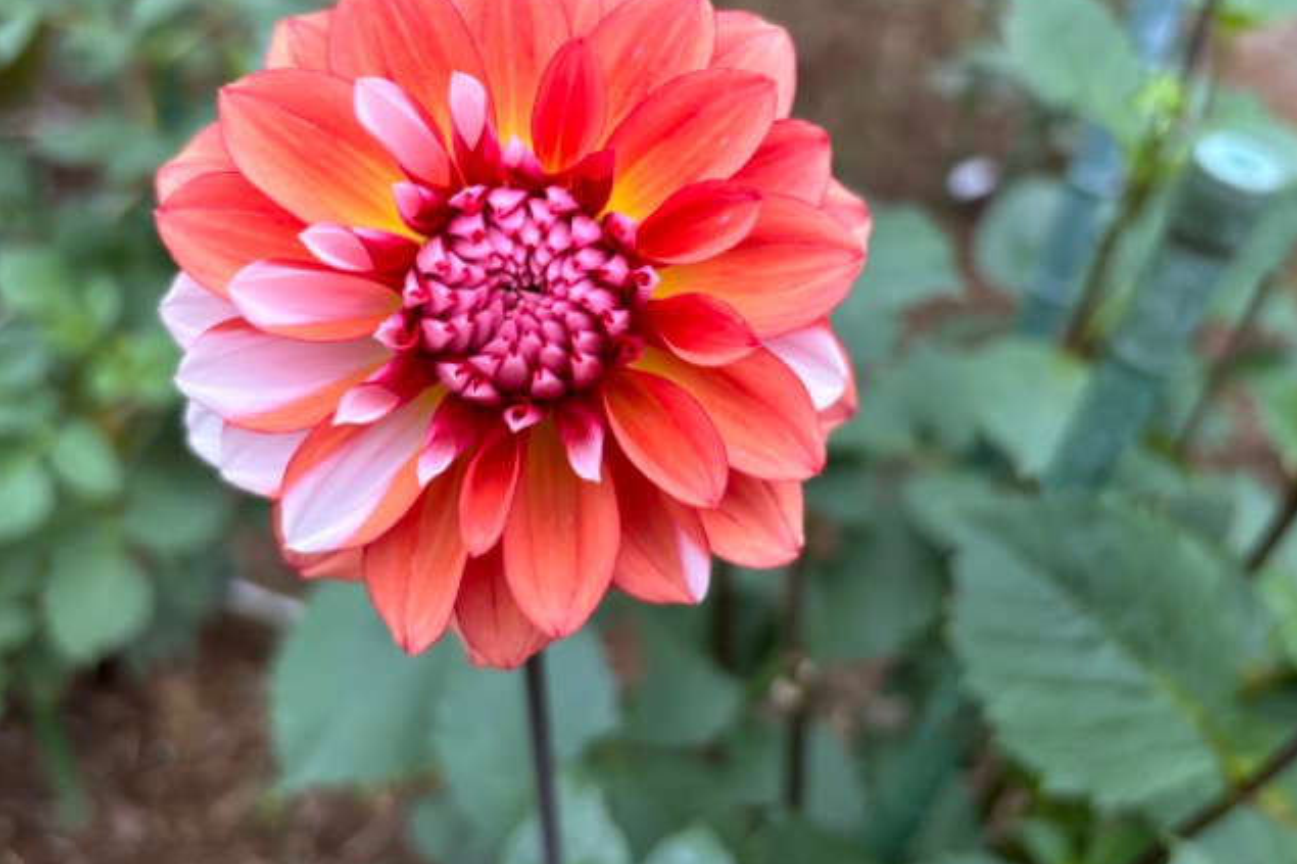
- How far is it from the orange petal at (558, 538) over to the orange dahlia bloom at (517, 291)? I need it in inches.
= 1.5
- distance from the green leaf at (1103, 646) to the point at (1153, 311)? I need it in inches.
= 3.2
- farther from camera: the orange petal at (558, 538) or the green leaf at (1103, 646)?
= green leaf
- If I'm looking through this camera, how far away is the pink petal at (272, 376)? I need it in inches.
= 10.3
- Estimate, in the real 3D scene, the distance from the pink petal at (272, 376) to the flower center at (525, 295). I need it in inches.
= 1.6
- Depth estimate for the flower center at (525, 295), please. I need it in inches.
= 10.4
- What distance is the orange dahlia bloom from the camera at? I need it in inches.
= 10.4
- Tell me the distance from the viewpoint to the point at (613, 403). I need it in inches.
= 10.6
